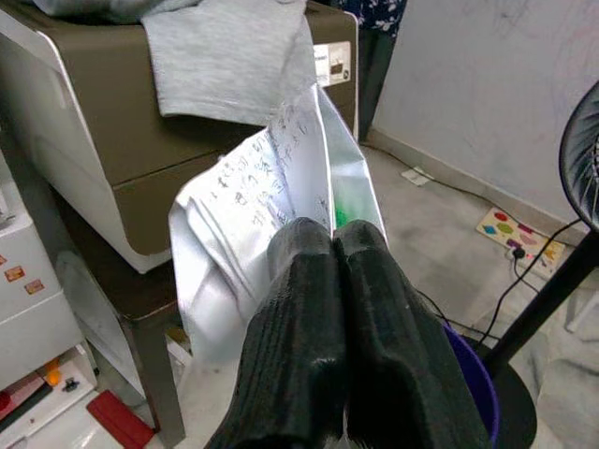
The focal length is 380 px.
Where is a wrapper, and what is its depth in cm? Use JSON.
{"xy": [267, 197], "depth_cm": 12.8}
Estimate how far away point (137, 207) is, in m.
0.340
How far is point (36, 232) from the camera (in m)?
0.506
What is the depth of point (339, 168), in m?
0.132
